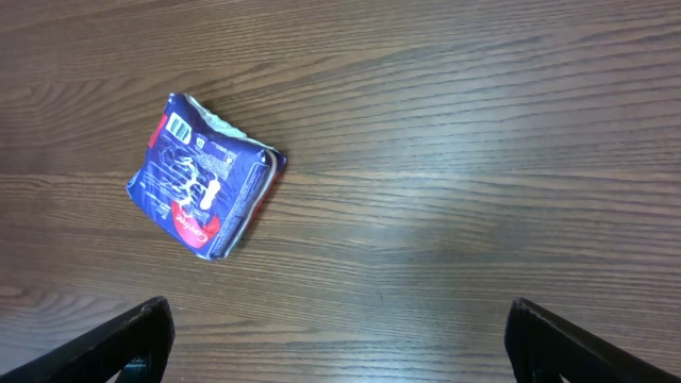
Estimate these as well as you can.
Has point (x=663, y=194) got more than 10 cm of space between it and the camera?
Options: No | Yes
Yes

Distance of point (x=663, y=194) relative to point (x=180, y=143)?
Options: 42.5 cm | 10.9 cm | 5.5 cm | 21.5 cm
42.5 cm

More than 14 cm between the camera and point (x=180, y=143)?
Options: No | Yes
Yes

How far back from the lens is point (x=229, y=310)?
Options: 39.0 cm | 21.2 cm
39.0 cm

